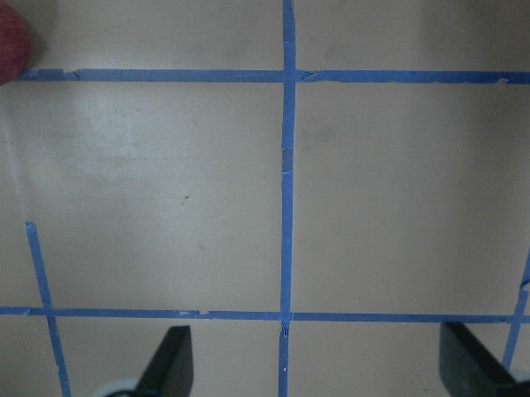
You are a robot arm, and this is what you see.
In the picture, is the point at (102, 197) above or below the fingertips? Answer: Above
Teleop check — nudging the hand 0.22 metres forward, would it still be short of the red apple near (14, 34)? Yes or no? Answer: No
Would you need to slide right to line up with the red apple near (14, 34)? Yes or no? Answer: No
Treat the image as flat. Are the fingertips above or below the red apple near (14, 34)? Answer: Below
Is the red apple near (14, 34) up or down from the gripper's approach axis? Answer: Up
